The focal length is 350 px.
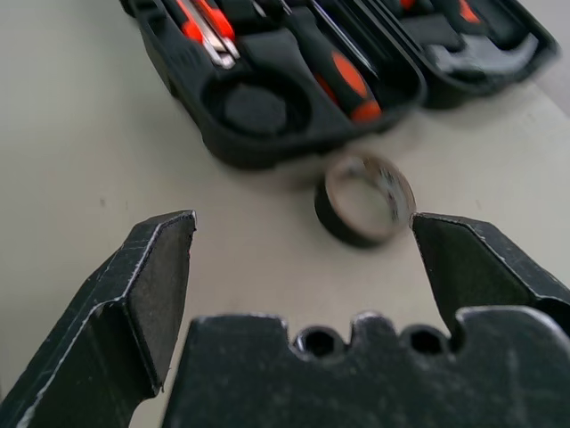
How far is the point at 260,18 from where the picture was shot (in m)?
0.235

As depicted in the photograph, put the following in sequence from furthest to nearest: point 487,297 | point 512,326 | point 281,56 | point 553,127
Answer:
point 553,127 > point 281,56 > point 487,297 > point 512,326

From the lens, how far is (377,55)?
23.5 centimetres

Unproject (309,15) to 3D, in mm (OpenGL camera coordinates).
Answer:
(20, 133, -240)

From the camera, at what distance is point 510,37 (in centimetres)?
28.0

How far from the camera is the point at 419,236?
0.336ft

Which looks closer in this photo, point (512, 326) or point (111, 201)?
point (512, 326)

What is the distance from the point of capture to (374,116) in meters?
0.199

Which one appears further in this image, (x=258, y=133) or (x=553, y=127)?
(x=553, y=127)

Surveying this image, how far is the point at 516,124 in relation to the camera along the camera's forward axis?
0.898 ft

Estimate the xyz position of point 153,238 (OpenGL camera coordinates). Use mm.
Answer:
(-26, -6, -73)

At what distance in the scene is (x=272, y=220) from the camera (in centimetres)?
18.0

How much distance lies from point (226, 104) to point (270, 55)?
0.045 metres

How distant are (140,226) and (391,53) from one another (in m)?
0.215

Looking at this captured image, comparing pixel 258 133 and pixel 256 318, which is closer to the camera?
pixel 256 318

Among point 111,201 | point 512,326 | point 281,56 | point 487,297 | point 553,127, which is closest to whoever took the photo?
point 512,326

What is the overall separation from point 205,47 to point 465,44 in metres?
0.195

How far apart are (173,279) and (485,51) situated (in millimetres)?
292

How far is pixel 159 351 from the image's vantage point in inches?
2.74

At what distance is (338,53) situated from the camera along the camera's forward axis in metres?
0.223

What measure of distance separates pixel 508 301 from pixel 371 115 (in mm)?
152

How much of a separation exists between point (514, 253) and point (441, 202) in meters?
0.153

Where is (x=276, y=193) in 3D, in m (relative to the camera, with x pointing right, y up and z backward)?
(-0.002, 0.009, -0.190)
